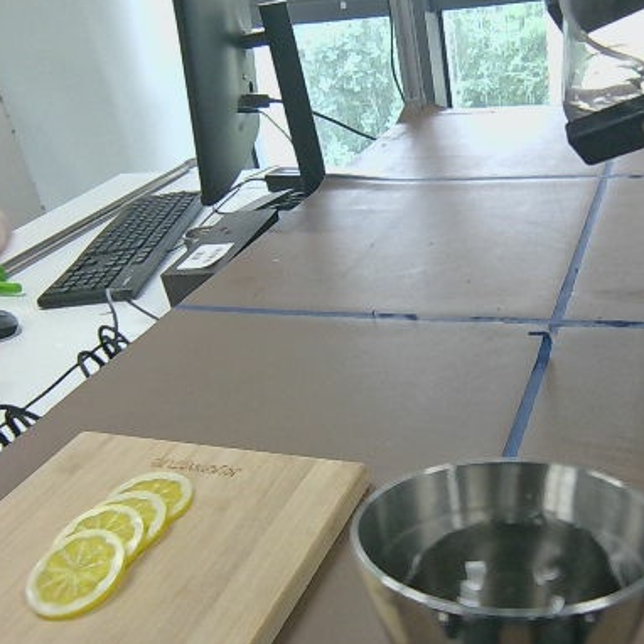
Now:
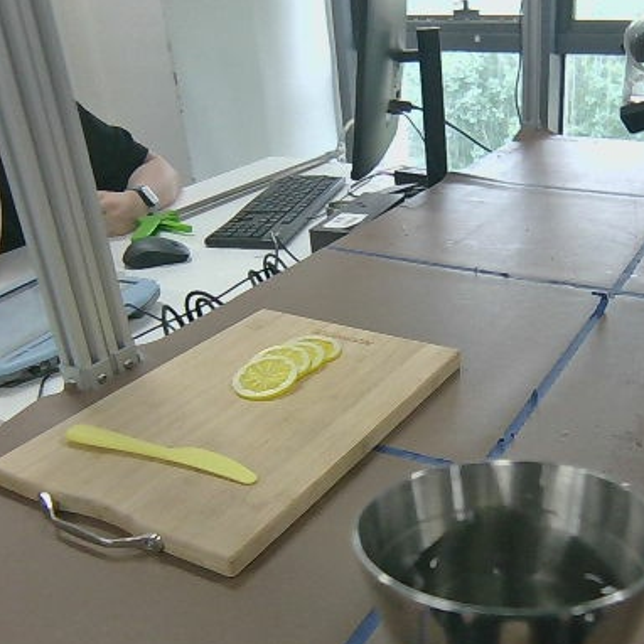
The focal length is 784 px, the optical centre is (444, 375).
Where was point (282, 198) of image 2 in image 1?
[132, 228]
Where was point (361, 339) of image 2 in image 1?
[223, 467]
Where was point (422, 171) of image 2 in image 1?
[297, 173]
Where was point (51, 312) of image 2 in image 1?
out of view
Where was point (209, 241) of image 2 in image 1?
[43, 302]
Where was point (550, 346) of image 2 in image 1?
[489, 427]
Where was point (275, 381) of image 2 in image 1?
[91, 579]
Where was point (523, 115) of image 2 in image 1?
[405, 90]
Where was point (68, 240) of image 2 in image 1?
out of view
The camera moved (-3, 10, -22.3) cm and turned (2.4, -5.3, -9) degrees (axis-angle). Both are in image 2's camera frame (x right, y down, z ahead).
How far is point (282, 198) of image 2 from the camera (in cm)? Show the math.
Same point in image 1: (132, 228)
Lens distortion: small
With the camera's turn undone = (132, 228) rotated by (-2.4, 5.3, 9) degrees = (238, 226)
Parallax in x = 238 - 282 = -44 px
Pixels from centre = 238 - 444 = -206 px
Depth = (focal length * move right - pixels from centre * move ahead) / parallax = (784 * (-3) - (-206) * (-22.3)) / (-44) = (-2352 - 4593.8) / (-44) = -6945.8 / (-44) = 157.9 cm
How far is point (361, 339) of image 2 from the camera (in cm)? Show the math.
Same point in image 1: (223, 467)
Lens distortion: small
With the camera's turn undone = (223, 467) rotated by (-2.4, 5.3, 9) degrees = (284, 468)
Parallax in y = 468 - 339 = 129 px
Pixels from centre = 468 - 375 = 93 px
Depth = (focal length * move down - pixels from centre * move ahead) / parallax = (784 * 10 - 93 * (-22.3)) / 129 = (7840 - (-2073.9)) / 129 = 9913.9 / 129 = 76.9 cm
